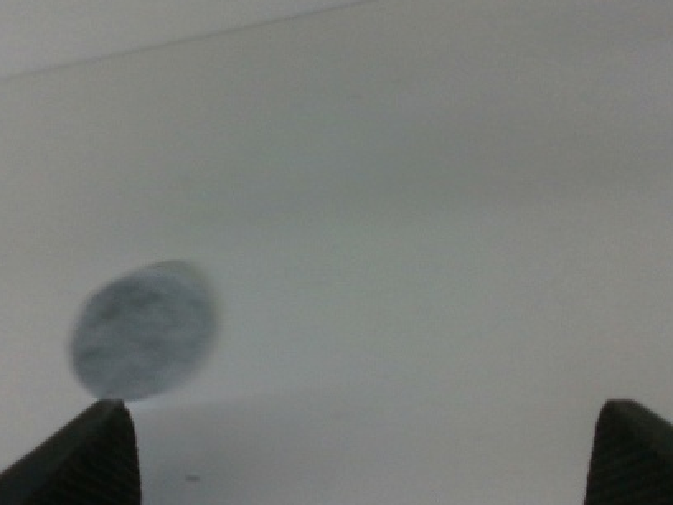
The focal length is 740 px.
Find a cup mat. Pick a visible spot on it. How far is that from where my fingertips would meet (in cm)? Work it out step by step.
Where the fingertips would meet: pixel (358, 464), depth ≈ 11.9 cm
Cup mat: pixel (141, 329), depth ≈ 45.5 cm
Forward = object depth - fingertip depth = 45.5 - 11.9 = 33.6 cm
Right of the fingertips ≈ -11.2 cm
Down from the fingertips ≈ 0.8 cm
Total distance = √(forward² + right² + down²) = √(33.6² + (-11.2)² + 0.8²) = 35.4 cm
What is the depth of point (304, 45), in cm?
56.4
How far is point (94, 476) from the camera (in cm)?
10.0
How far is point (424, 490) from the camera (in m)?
0.366
